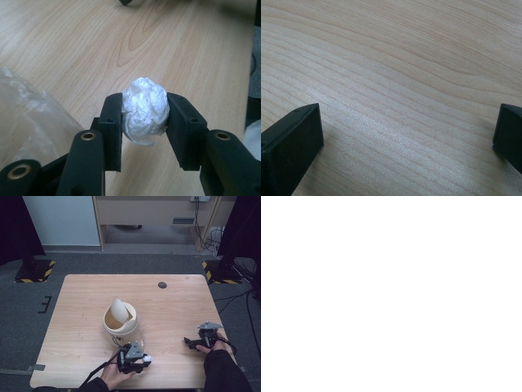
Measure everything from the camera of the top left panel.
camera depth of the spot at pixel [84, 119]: 0.154 m
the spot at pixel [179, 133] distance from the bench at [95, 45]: 0.158 m
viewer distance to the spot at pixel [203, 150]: 0.074 m
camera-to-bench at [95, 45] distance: 0.205 m
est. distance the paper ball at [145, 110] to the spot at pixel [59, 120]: 0.092 m
